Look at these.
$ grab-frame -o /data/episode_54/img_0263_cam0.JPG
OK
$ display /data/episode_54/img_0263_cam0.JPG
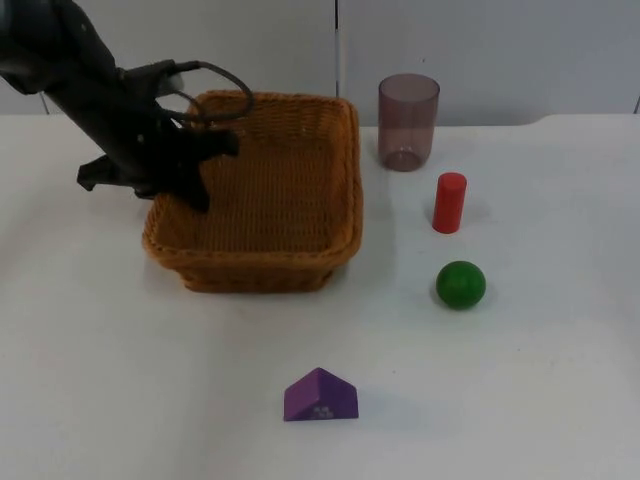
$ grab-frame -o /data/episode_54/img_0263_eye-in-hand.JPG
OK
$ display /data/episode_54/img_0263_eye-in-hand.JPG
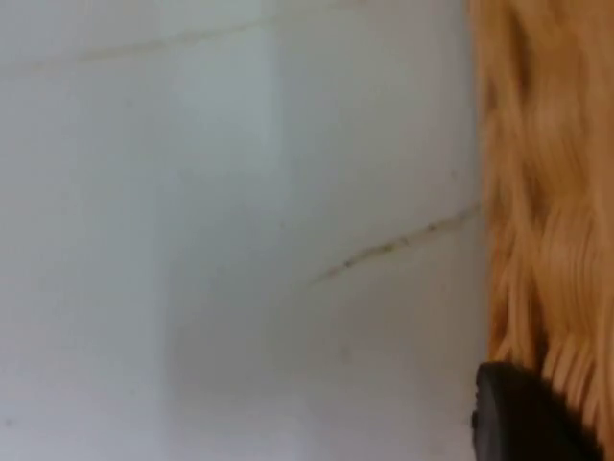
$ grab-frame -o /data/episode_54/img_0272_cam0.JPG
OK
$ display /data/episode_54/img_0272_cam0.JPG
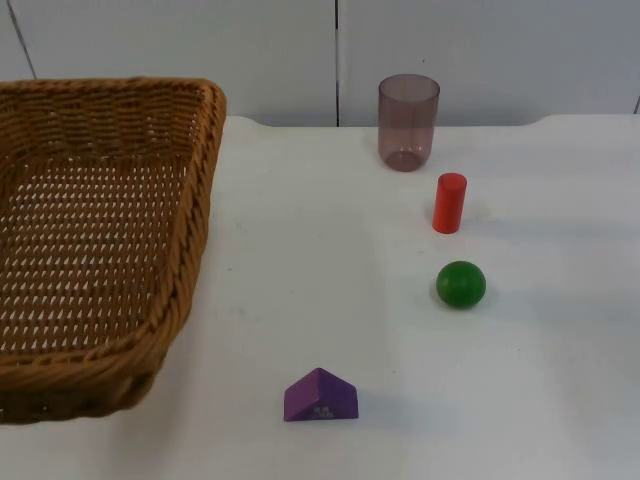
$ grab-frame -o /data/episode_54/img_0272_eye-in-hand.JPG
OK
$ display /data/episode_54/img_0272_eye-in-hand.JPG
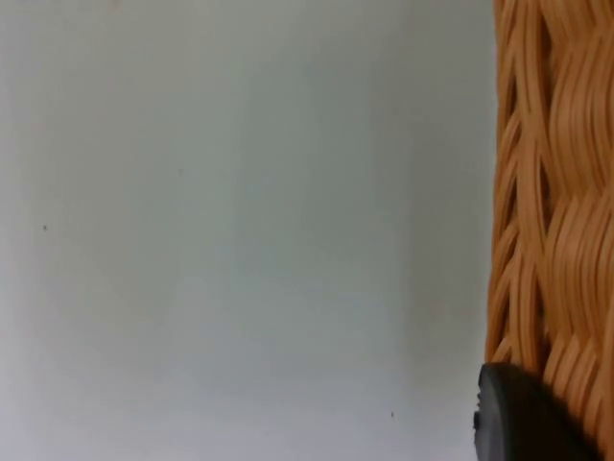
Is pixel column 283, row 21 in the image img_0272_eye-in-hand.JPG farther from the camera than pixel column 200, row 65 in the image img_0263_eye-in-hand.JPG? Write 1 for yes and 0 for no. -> 1
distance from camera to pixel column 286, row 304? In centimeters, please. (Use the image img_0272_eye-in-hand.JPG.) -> approx. 27.4 centimeters
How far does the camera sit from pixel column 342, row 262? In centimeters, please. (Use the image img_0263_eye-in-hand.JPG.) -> approx. 13.4 centimeters
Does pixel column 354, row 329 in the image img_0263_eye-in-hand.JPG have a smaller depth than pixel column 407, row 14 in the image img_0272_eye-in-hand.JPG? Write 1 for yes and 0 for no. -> 1
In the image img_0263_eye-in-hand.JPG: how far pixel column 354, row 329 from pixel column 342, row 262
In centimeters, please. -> approx. 1.6 centimeters
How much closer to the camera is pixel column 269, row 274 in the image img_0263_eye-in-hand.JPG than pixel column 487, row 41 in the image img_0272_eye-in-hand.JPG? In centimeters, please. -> 17.6 centimeters
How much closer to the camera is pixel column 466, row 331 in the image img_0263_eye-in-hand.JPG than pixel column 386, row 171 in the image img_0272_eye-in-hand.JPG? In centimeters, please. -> 14.8 centimeters
